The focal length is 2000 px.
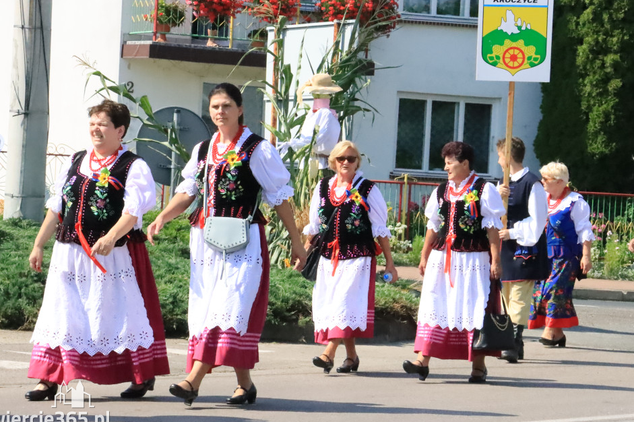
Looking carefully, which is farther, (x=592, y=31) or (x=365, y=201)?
(x=592, y=31)

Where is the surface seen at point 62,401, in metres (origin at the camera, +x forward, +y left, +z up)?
(12.09, 1.54, -1.15)

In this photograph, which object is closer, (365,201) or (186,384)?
(186,384)

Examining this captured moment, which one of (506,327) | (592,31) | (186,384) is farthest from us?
(592,31)

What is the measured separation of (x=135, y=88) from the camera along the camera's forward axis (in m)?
38.8

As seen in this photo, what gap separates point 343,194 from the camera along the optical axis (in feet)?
51.5

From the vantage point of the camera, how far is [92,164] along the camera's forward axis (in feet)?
40.1

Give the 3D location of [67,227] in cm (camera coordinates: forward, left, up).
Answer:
(1210, 151, -10)

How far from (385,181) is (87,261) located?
25.6m

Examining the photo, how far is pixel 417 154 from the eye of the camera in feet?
135

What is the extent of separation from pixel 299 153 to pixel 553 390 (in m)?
7.16

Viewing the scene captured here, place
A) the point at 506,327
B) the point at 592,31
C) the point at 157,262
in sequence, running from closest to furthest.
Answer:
the point at 506,327 → the point at 157,262 → the point at 592,31

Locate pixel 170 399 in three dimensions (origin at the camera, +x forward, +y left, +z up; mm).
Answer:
(12716, 930, -1198)

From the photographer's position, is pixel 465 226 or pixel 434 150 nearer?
pixel 465 226

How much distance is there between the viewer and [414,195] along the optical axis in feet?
120

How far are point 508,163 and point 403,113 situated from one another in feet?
77.2

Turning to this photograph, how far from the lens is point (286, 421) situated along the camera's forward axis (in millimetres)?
11631

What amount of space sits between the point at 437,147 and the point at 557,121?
2.97m

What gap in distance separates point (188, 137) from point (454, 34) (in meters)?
18.9

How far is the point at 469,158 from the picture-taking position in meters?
15.3

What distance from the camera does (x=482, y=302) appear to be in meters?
15.0

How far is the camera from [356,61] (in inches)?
936

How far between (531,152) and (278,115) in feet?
62.8
